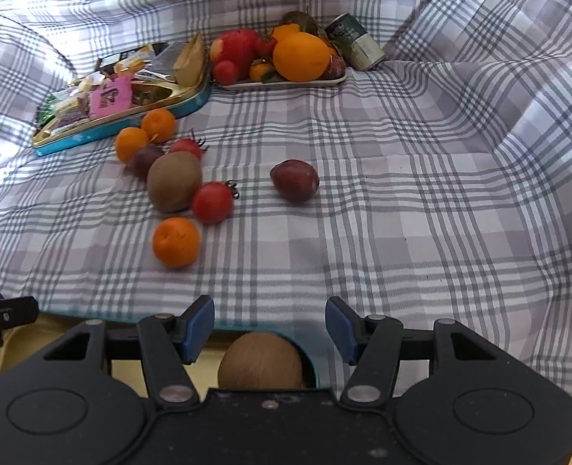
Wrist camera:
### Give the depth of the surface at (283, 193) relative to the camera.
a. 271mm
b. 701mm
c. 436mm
a. 271mm

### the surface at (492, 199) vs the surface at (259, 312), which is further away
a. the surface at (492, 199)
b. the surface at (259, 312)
a. the surface at (492, 199)

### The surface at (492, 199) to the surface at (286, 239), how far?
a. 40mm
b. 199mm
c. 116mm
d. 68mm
b. 199mm

